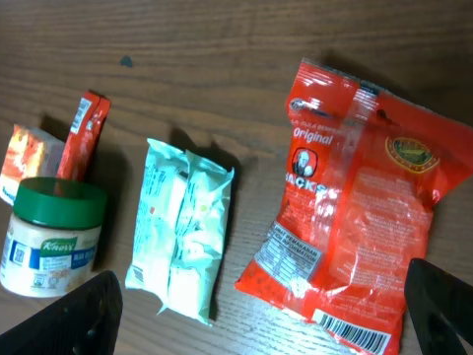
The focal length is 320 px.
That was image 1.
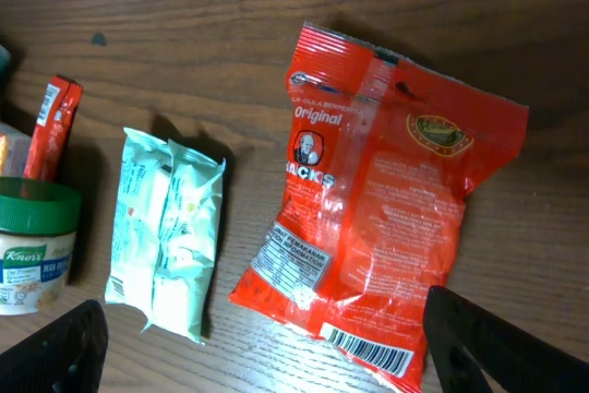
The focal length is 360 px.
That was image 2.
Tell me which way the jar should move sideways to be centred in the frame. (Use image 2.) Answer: Right
